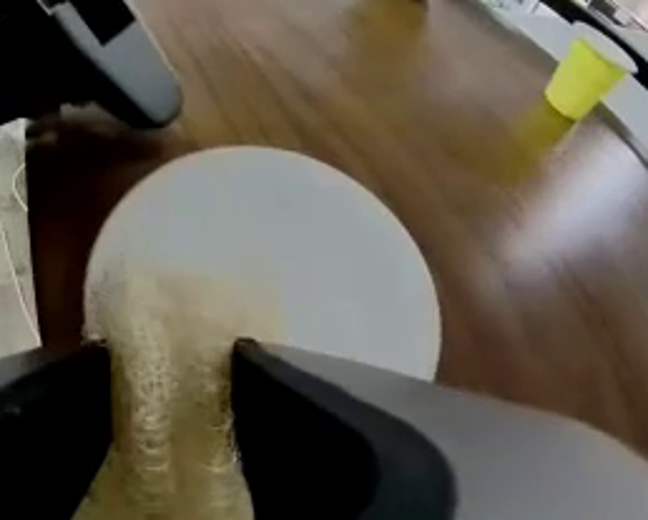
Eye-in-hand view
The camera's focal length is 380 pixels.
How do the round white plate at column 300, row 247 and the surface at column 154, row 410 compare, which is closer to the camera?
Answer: The surface at column 154, row 410.
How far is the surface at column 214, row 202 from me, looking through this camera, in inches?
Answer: 7.0 inches.
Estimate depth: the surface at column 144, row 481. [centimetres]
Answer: 10.4 centimetres.
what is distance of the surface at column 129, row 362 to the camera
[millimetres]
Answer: 96 millimetres.
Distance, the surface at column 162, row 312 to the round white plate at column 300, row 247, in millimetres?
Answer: 96 millimetres.
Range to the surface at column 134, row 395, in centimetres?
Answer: 9.7 centimetres.
